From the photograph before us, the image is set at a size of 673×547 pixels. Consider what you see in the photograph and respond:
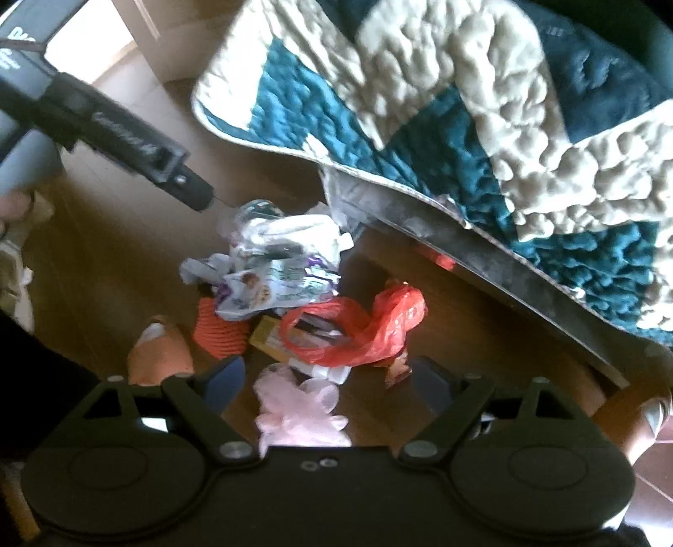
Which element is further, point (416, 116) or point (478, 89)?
point (416, 116)

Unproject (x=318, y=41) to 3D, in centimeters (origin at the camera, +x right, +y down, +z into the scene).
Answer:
(-0.9, -17.5, 17.1)

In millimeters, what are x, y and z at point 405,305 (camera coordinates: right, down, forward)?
(94, 21, 384)

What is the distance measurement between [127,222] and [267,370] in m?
0.55

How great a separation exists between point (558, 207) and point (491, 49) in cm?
10.8

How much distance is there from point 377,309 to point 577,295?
10.14 inches

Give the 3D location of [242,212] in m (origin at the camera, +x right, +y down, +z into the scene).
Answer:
(-0.146, -0.127, 0.497)

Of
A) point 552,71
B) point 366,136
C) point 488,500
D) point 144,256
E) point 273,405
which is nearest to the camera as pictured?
point 488,500

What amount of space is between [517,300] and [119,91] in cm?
170.6

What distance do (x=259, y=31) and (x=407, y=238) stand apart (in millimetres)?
286

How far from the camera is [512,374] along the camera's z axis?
1.255ft

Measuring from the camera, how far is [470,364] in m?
0.40

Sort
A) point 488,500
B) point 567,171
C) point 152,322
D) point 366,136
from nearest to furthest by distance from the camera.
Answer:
point 488,500 < point 567,171 < point 366,136 < point 152,322

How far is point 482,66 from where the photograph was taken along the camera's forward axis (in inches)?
4.75

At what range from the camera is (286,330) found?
15.07 inches

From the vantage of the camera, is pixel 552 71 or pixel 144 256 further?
pixel 144 256

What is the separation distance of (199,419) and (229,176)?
2.055 feet

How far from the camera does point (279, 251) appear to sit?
0.47m

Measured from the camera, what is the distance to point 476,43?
0.367 ft

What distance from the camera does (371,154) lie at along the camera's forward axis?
0.27m

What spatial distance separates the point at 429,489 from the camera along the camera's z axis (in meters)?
0.04

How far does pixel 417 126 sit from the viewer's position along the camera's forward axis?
0.20 m

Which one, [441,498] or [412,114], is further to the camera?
[412,114]
